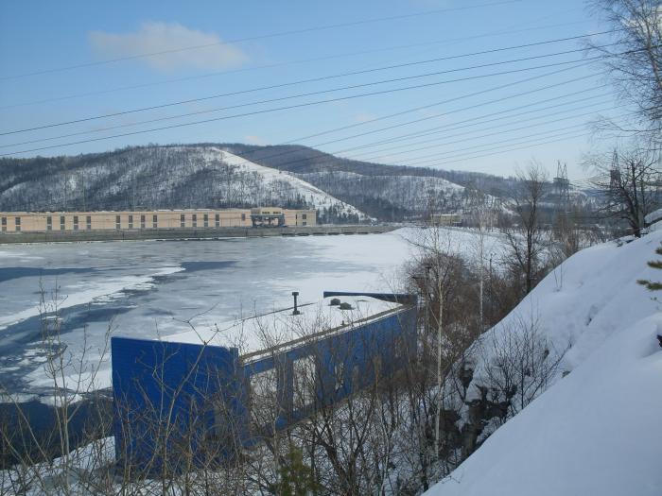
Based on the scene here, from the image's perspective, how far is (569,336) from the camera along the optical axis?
484 inches

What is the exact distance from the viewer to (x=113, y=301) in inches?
1099

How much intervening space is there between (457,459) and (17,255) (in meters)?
53.9

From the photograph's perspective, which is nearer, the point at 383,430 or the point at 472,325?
the point at 383,430

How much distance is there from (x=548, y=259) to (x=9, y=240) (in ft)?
222

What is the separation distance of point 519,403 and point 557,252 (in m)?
20.8

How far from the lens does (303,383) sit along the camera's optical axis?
36.6 feet

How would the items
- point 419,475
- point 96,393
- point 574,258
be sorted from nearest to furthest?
point 96,393 < point 419,475 < point 574,258

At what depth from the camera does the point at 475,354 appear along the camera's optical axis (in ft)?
46.0

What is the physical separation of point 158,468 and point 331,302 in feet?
27.5

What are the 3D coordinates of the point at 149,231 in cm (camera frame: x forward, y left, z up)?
(7662, 2841, 252)

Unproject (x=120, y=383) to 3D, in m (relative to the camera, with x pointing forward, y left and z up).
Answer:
(13.16, 5.67, -3.65)

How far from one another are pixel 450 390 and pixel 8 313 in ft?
78.1

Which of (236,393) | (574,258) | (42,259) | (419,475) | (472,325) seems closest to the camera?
(236,393)

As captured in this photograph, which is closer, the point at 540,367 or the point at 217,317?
the point at 540,367

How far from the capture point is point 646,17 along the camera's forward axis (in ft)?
43.4

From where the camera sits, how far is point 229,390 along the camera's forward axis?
36.0ft

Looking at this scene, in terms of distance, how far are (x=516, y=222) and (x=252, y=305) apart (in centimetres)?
1642

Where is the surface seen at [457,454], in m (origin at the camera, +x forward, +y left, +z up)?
(12.09, -3.13, -5.13)

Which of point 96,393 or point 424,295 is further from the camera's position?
point 424,295

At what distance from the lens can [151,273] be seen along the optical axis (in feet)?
128

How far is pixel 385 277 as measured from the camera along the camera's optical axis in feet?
118

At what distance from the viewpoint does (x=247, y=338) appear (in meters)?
13.0
